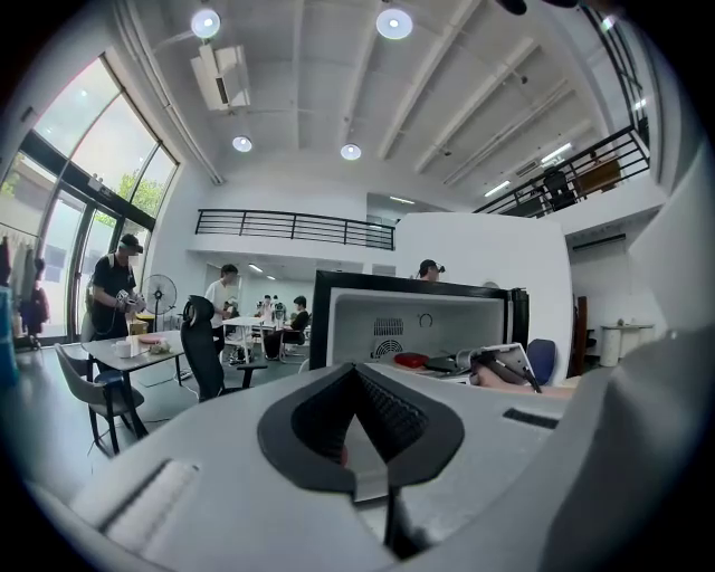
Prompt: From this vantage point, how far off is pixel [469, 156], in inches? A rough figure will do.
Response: 150 inches

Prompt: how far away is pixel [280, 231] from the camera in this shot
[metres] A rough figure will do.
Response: 3.93 metres

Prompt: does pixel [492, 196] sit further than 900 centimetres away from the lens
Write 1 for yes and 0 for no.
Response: 0

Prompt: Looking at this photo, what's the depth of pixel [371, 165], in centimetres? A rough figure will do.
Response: 461 centimetres

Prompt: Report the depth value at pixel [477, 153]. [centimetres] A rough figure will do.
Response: 354 centimetres

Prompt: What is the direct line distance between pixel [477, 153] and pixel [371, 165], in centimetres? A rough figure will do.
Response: 324 centimetres

